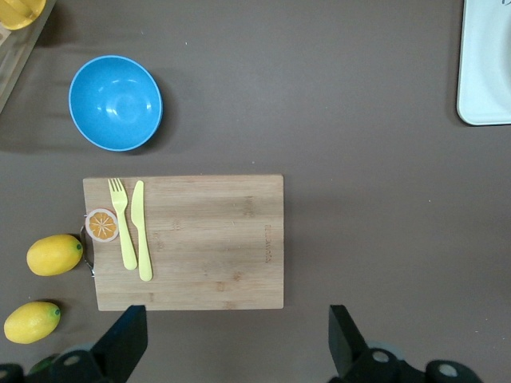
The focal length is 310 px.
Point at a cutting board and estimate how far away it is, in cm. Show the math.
Pixel: (215, 227)
Edge pixels: (92, 244), (283, 241)
Size in the image = √((283 - 92)² + (244 - 241)²) = 191 px
True size ≈ 32.3 cm
Depth = focal length · true size / size in the image = 310 · 32.3 / 191 = 52.4 cm
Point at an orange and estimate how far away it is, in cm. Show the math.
Pixel: (101, 225)
Edge pixels: (101, 208), (101, 241)
Size in the image = 241 - 208 = 33 px
True size ≈ 5.6 cm
Depth = focal length · true size / size in the image = 310 · 5.6 / 33 = 52.6 cm
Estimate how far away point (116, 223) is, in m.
0.51
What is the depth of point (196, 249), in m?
0.53
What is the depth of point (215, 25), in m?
0.48
